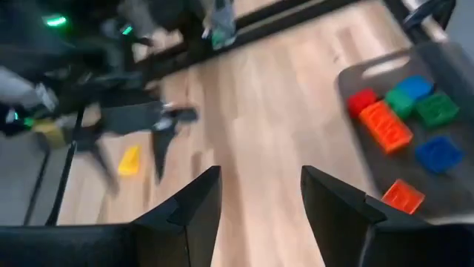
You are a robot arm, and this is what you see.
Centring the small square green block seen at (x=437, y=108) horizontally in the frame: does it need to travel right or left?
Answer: left
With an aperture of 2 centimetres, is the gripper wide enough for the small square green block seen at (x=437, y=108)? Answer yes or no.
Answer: no
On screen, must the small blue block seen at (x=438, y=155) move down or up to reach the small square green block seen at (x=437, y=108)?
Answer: up
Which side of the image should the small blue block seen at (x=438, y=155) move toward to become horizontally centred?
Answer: left
